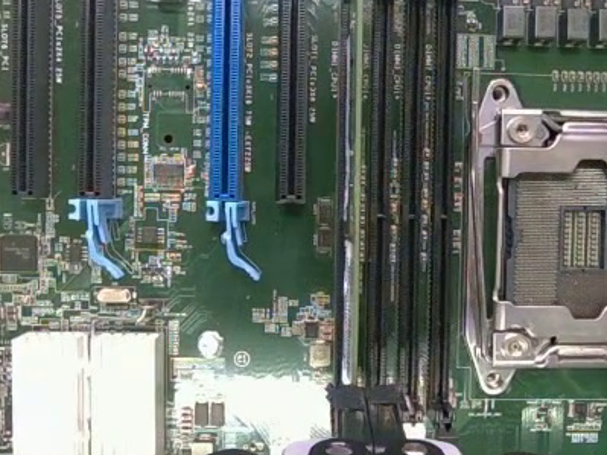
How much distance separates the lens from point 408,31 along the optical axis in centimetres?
18.9

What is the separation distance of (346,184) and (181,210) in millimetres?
54

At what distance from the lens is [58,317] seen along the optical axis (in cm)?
19.7

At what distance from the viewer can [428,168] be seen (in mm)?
191

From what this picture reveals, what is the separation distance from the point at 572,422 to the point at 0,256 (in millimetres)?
195

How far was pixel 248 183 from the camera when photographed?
7.64 inches

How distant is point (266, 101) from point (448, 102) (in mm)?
58

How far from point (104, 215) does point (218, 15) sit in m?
0.071

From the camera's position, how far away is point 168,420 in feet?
0.650

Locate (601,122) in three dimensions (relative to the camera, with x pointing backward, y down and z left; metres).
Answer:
(-0.187, -0.034, -0.096)

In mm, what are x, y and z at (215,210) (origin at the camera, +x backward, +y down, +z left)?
(-184, -5, 26)

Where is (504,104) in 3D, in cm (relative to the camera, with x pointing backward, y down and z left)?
(-19.0, -4.0, -6.5)

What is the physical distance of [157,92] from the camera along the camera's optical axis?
194mm

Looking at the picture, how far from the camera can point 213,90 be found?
187 mm

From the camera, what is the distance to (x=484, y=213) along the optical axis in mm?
191

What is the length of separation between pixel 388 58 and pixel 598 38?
0.068 m

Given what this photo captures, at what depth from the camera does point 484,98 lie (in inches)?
7.49

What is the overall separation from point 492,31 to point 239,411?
0.149 m
